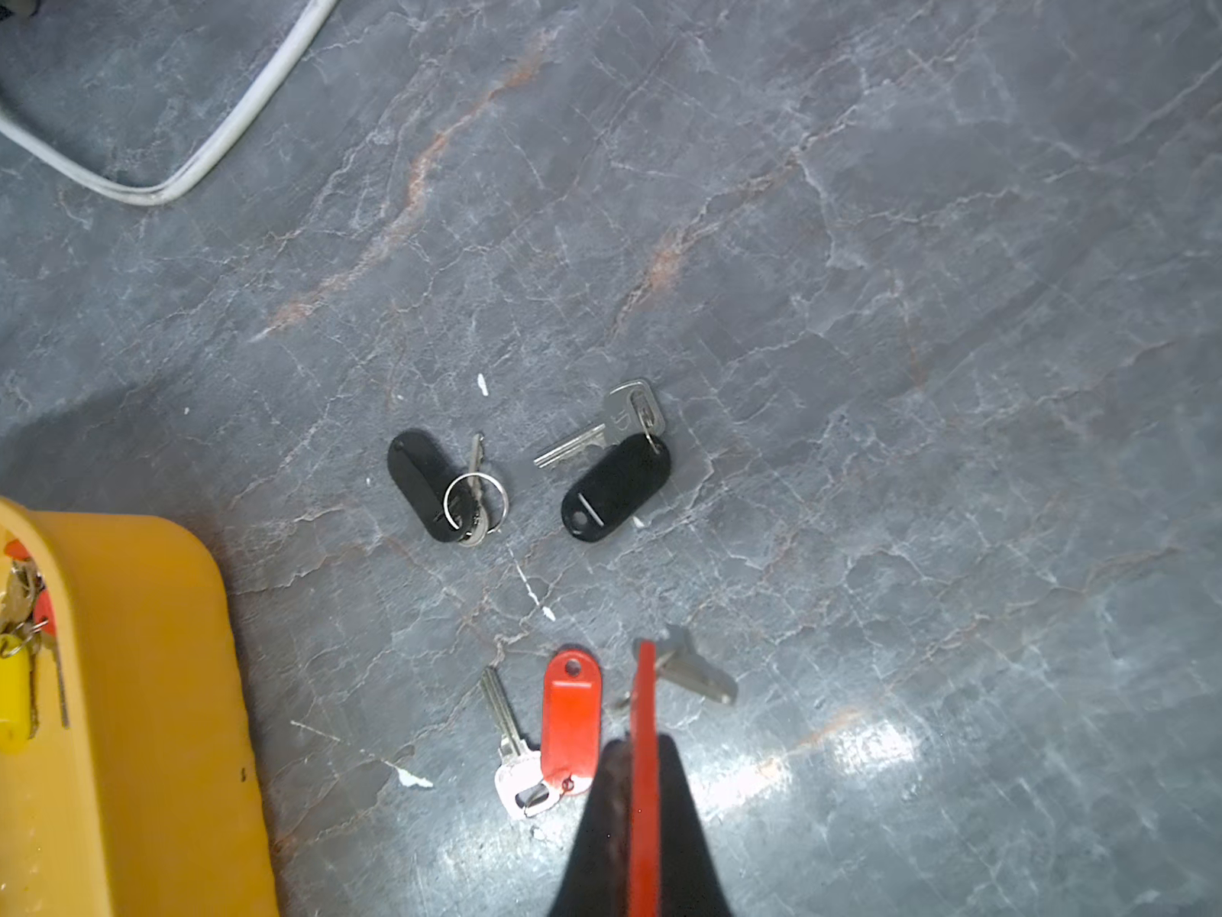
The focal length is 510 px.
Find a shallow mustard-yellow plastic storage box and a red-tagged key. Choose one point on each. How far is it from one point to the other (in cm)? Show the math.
Shallow mustard-yellow plastic storage box: pixel (111, 823), depth ≈ 15.6 cm
Red-tagged key: pixel (573, 673), depth ≈ 19.7 cm
Difference in the image plane ≈ 13.9 cm
Depth difference = 19.7 − 15.6 = 4.1 cm
Distance = √(difference in the image plane² + depth difference²) = √(13.9² + 4.1²) = 14.5 cm
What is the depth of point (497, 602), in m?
0.205
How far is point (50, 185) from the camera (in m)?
0.254
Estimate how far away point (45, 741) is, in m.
0.232
